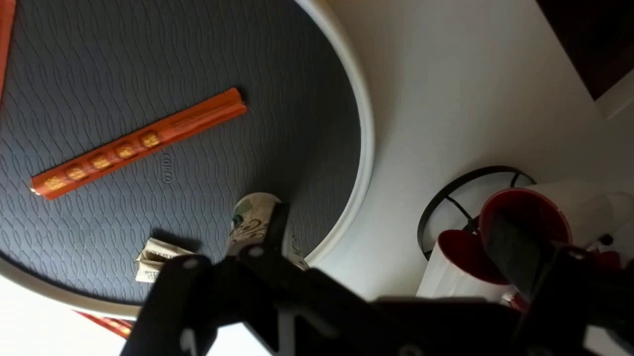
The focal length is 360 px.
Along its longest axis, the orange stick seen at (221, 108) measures 225 mm.
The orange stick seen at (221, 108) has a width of 25 mm.
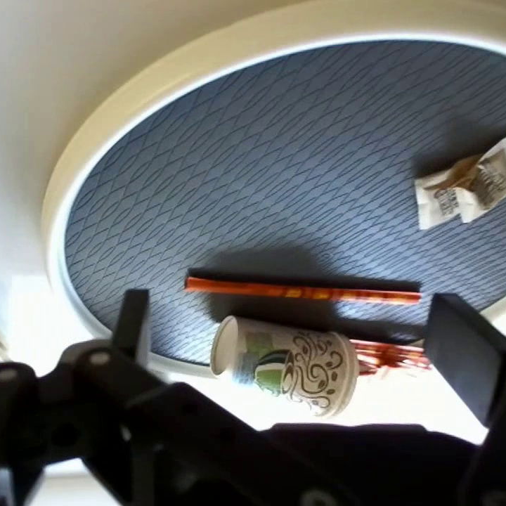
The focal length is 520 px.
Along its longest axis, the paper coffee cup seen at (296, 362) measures 139 mm.
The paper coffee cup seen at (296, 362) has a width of 68 mm.
